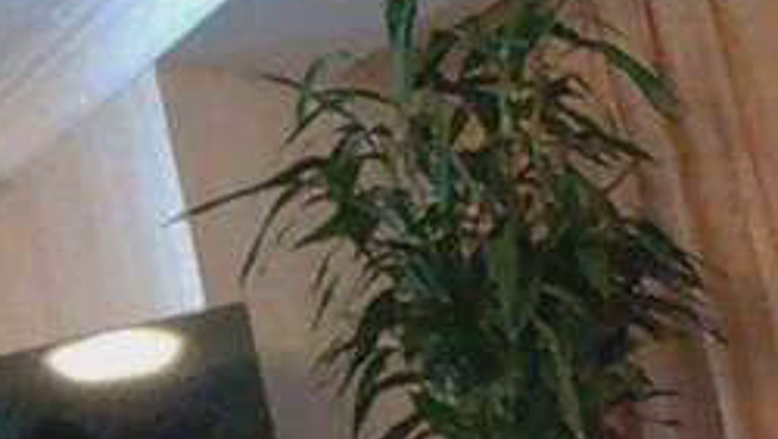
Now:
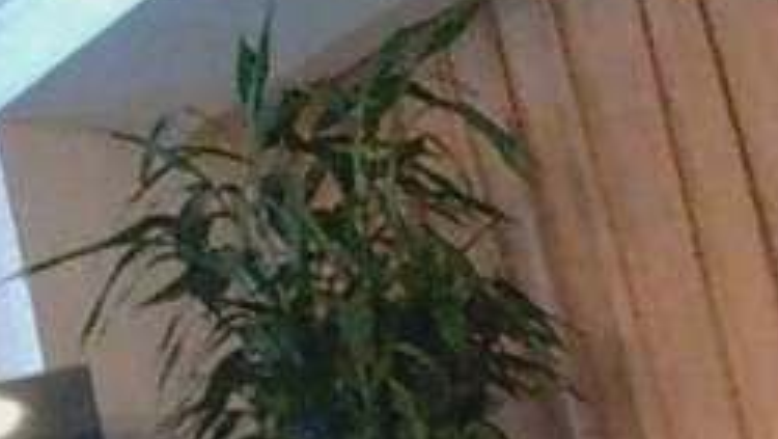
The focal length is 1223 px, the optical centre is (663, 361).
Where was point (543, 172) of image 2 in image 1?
[686, 111]
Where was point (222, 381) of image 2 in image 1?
[373, 320]
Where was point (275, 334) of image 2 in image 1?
[423, 274]
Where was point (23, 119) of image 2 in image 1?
[183, 66]
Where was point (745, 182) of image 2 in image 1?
out of view
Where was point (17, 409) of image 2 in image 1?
[179, 344]
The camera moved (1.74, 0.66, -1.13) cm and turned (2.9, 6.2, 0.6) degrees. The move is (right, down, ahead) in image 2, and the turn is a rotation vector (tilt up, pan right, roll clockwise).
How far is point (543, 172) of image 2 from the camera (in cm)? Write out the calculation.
Same point in image 1: (686, 111)
Lens distortion: small
Without the rotation = (686, 111) rotated by (-2.9, -6.2, -0.6) degrees = (551, 175)
Parallax in x = 551 − 543 = 8 px, too small to triangulate
Depth by eye ≈ 281.1 cm
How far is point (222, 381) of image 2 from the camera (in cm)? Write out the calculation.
Same point in image 1: (373, 320)
Lens distortion: small
Without the rotation = (373, 320) rotated by (-2.9, -6.2, -0.6) degrees = (229, 385)
Parallax in x = 229 − 222 = 7 px, too small to triangulate
Depth by eye ≈ 223.7 cm
